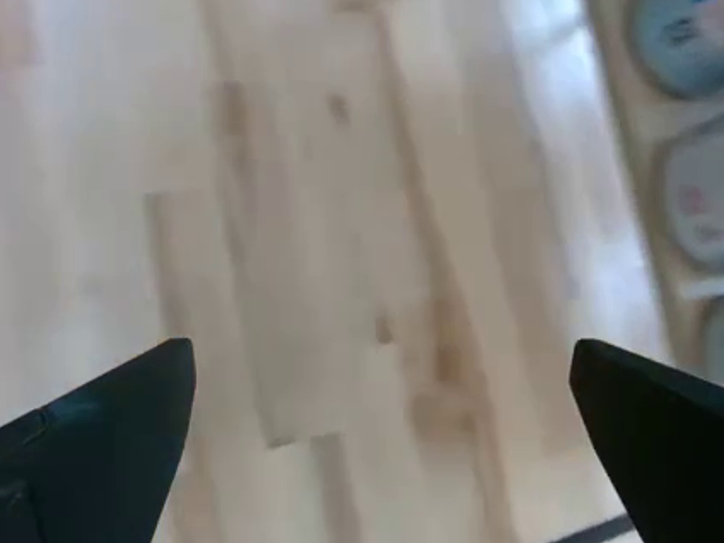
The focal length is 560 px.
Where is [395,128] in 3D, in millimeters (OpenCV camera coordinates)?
(22, -95, 371)

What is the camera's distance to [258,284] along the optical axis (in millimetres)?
325

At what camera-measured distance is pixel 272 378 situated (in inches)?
12.57

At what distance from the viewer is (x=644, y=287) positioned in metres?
0.42

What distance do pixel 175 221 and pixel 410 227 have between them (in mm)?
146

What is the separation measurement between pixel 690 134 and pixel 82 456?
9.82 inches

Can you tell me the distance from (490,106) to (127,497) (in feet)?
1.23

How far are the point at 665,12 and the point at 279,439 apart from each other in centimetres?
27.8

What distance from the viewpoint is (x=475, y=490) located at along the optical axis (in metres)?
0.35

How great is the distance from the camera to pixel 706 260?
0.23 meters

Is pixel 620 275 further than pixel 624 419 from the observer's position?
Yes

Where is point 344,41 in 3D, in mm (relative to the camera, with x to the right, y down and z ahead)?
(-12, -153, 369)

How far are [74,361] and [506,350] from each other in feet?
0.86

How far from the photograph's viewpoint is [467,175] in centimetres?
38.3

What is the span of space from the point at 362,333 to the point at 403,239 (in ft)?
0.22

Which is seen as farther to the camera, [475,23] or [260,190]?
[475,23]

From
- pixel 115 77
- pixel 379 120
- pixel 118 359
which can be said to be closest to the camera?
pixel 118 359

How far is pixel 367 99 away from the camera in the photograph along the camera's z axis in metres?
0.37

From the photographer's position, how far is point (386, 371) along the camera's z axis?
34.2cm

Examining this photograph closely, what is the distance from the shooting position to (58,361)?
284 millimetres

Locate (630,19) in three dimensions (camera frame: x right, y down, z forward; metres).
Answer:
(0.119, -0.112, 0.249)

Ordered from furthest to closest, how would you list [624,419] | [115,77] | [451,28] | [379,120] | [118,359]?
[451,28], [379,120], [115,77], [118,359], [624,419]

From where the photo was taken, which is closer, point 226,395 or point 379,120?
point 226,395
